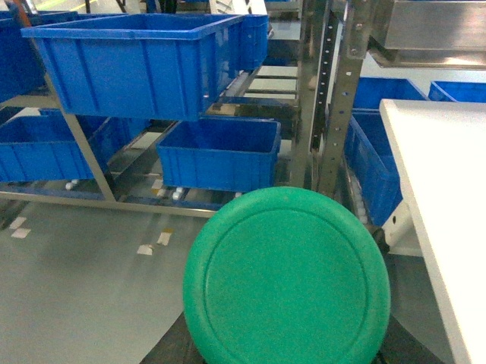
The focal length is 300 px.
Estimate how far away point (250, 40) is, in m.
0.993
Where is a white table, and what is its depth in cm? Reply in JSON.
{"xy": [449, 196], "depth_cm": 41.6}
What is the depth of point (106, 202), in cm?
110.9
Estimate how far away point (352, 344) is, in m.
0.061
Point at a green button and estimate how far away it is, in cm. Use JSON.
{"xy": [287, 280], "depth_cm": 6.6}
